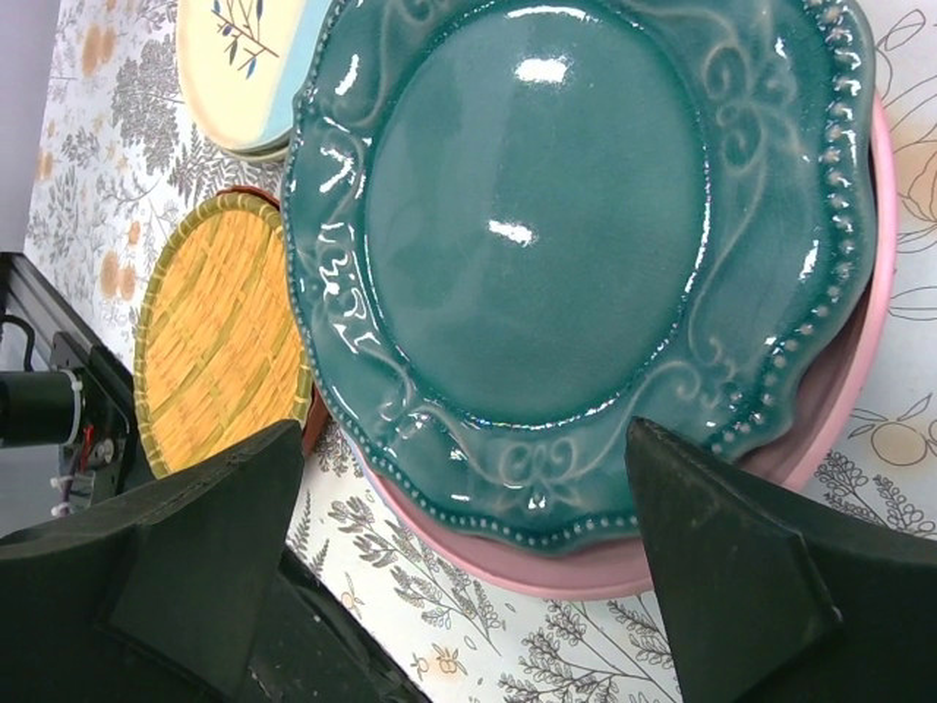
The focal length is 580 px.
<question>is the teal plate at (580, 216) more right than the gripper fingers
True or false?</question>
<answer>True</answer>
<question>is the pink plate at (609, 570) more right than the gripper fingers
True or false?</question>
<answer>True</answer>
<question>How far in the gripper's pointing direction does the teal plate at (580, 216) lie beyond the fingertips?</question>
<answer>5.9 cm</answer>
